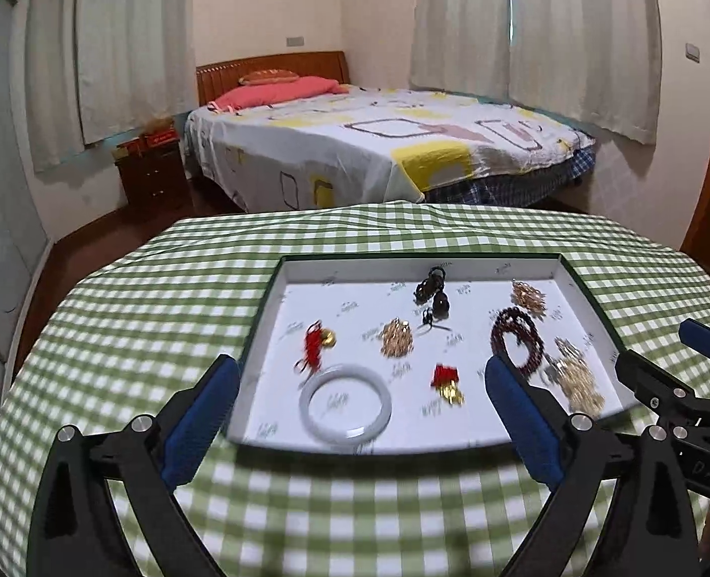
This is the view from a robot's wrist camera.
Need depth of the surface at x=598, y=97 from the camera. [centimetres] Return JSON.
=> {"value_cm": 98.1}
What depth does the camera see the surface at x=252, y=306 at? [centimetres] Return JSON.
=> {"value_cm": 32.9}
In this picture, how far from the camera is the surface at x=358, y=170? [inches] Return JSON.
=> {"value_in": 23.4}
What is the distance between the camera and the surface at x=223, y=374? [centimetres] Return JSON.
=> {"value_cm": 10.1}
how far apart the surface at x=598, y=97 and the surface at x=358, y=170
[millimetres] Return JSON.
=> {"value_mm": 1474}
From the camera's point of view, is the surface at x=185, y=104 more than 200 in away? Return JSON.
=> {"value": false}
